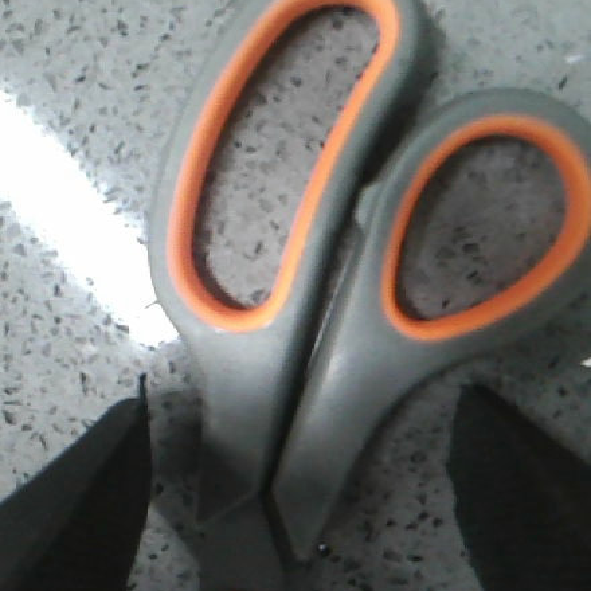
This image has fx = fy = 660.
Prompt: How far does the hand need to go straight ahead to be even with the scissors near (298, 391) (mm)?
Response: Approx. 6 mm

